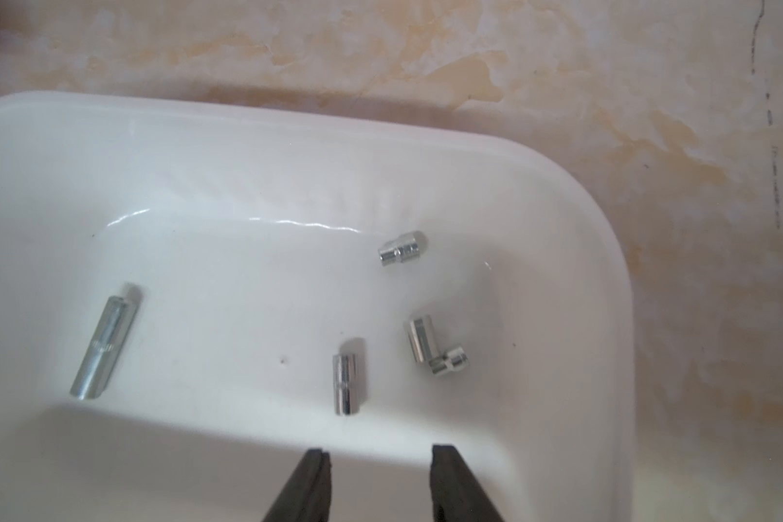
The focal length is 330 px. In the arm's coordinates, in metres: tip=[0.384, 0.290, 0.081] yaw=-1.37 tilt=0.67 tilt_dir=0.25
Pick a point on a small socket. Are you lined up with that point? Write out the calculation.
Small socket: at (400, 250)
Spot straight below the gripper: (382, 428)
Offset right in the image ≈ 0.008 m
Offset up in the image ≈ 0.081 m
Image right, in the arm's axes = (cos(yaw), sin(yaw)) = (cos(-1.37), sin(-1.37)) = (0.199, -0.980)
Image up, in the arm's axes = (-sin(yaw), cos(yaw)) = (0.980, 0.199)
Move = offset right × image right + offset up × image up = 0.008 × (0.199, -0.980) + 0.081 × (0.980, 0.199) = (0.081, 0.008) m
Target = tip + move = (0.384, 0.290) + (0.081, 0.008) = (0.465, 0.298) m
Distance to move = √(0.081² + 0.008²) = 0.081 m
Lined up (within 0.02 m)? 0.081 ≥ 0.02, so no
